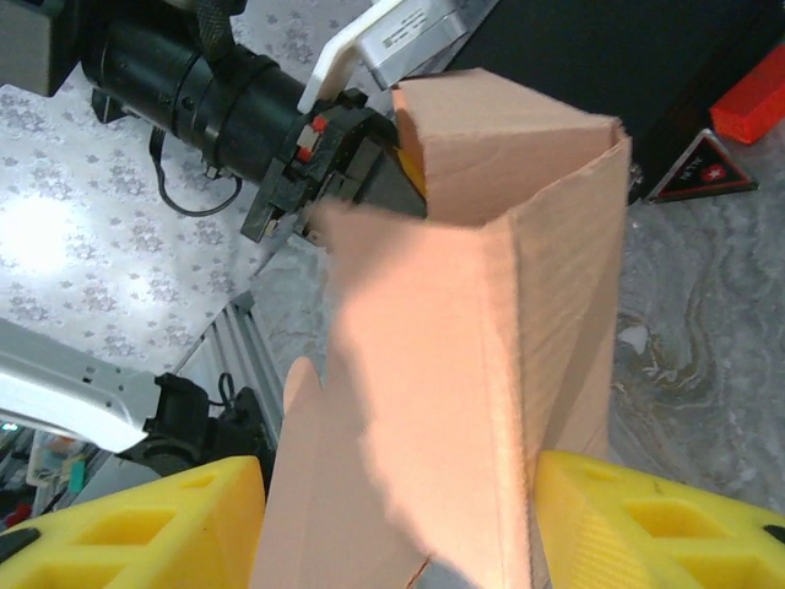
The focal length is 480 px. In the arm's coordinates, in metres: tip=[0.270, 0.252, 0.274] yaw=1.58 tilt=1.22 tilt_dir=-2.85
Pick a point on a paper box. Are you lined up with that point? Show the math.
Paper box: pixel (510, 387)
Spot straight below the gripper: below the picture
Gap right in the picture: about 0.031 m
Gap up in the picture: about 0.003 m
Picture right, in the arm's axes = (cos(yaw), sin(yaw)) = (cos(1.58), sin(1.58)) = (-0.009, 1.000)
Picture up, in the arm's axes = (-sin(yaw), cos(yaw)) = (-1.000, -0.009)
Move = gap right * picture right + gap up * picture up = 0.031 * (-0.009, 1.000) + 0.003 * (-1.000, -0.009) = (-0.003, 0.031) m
Target = tip + move = (0.270, 0.252) + (-0.003, 0.031) = (0.267, 0.283) m
Length of the move = sqrt((-0.003)^2 + 0.031^2) = 0.031 m
Lined up (within 0.02 m)? 0.031 >= 0.02, so no
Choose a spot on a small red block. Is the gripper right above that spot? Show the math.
Small red block: pixel (751, 109)
Spot straight below the gripper: below the picture
Gap right in the picture: about 0.149 m
Gap up in the picture: about 0.275 m
Picture right, in the arm's axes = (cos(yaw), sin(yaw)) = (cos(1.58), sin(1.58)) = (-0.009, 1.000)
Picture up, in the arm's axes = (-sin(yaw), cos(yaw)) = (-1.000, -0.009)
Move = gap right * picture right + gap up * picture up = 0.149 * (-0.009, 1.000) + 0.275 * (-1.000, -0.009) = (-0.276, 0.147) m
Target = tip + move = (0.270, 0.252) + (-0.276, 0.147) = (-0.006, 0.399) m
Length of the move = sqrt((-0.276)^2 + 0.147^2) = 0.313 m
Lined up (within 0.02 m)? 0.313 >= 0.02, so no
